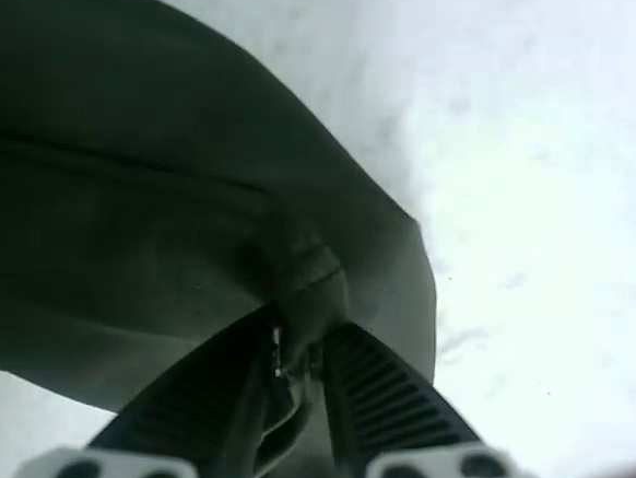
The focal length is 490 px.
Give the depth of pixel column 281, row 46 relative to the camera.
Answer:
134 millimeters
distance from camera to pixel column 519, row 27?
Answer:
132 millimeters
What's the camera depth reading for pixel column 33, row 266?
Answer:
151 millimeters
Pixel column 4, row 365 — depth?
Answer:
164 millimeters
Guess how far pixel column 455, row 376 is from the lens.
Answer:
175 millimeters
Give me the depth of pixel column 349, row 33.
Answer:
133 millimeters
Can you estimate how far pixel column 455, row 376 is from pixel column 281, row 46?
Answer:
124 millimeters
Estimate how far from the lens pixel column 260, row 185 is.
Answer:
142 millimeters
